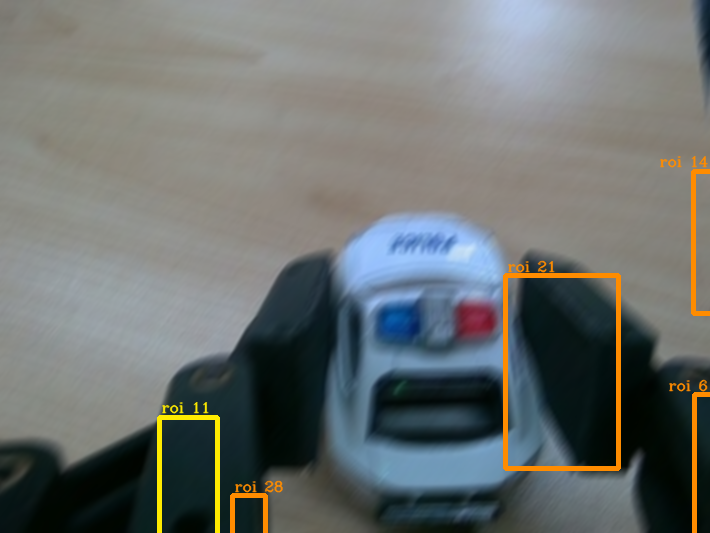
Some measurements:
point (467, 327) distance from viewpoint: 74 millimetres.
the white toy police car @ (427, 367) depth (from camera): 74 millimetres.
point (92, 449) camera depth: 112 millimetres.
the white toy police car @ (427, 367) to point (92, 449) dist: 84 millimetres.
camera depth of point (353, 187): 142 millimetres.
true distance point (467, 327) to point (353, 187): 77 millimetres.
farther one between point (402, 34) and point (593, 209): Point (402, 34).
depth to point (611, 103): 153 millimetres.
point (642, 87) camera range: 156 millimetres.
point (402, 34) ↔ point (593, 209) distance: 94 millimetres.
